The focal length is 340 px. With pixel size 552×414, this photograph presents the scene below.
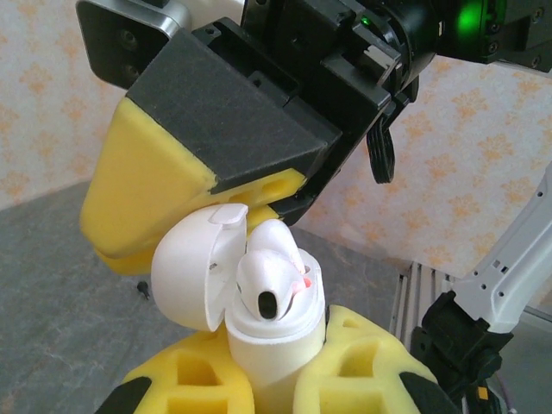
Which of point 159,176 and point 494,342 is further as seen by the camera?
point 494,342

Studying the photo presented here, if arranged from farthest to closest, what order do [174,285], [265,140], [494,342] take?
[494,342]
[265,140]
[174,285]

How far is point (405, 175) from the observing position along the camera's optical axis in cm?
69.6

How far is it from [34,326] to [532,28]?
0.557 meters

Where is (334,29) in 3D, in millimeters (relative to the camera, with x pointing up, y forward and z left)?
(51, 97, -18)

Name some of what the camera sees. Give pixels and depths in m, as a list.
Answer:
- small white plastic charging case [277, 335]: 0.062 m

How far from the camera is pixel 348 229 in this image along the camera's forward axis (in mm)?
793

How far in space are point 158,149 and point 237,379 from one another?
0.055 metres

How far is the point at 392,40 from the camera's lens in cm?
14.7

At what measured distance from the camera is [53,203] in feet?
2.186

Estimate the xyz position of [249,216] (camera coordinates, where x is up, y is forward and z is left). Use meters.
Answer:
(-0.003, 0.124, 0.008)

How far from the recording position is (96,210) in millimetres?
89

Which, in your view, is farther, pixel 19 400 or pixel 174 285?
pixel 19 400

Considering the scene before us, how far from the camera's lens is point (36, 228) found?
1.941 feet

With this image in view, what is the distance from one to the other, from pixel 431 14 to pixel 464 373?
1.346 feet

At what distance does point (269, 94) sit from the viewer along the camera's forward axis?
4.02 inches

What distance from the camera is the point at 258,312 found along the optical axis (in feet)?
0.206

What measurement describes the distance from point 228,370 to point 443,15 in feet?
0.663
